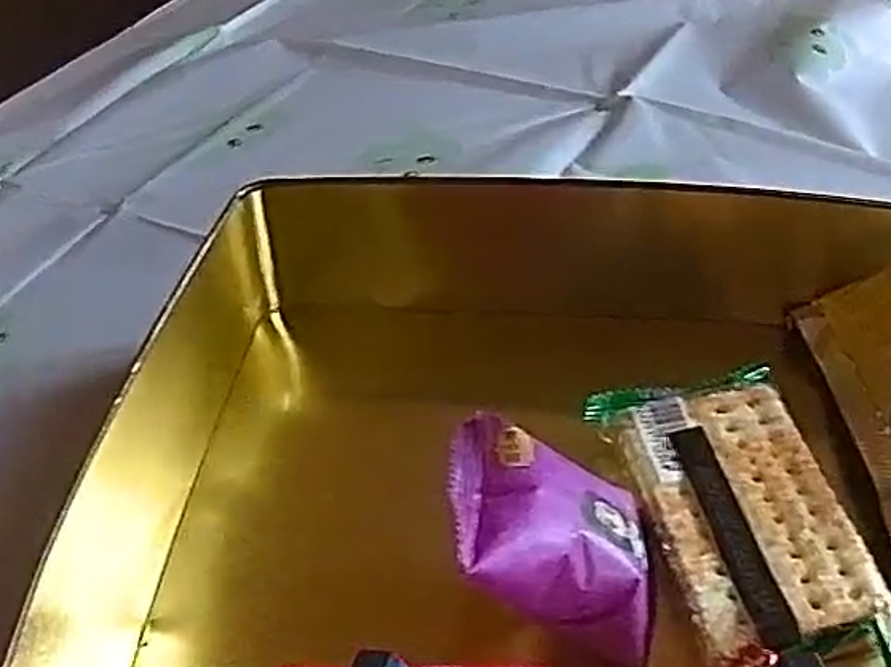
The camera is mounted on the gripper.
> Viewing this photo the right way up, on which side of the purple packet near (553,546) does the cracker pack appear: right or left?
right
> Numbering the items starting from the image's left edge, which gets number 1, the purple packet near (553,546) or the cracker pack?
the purple packet
> To find the gold tin near (98,514) in a copy of this photo rotated 180 degrees, should you look on the left or right?
right
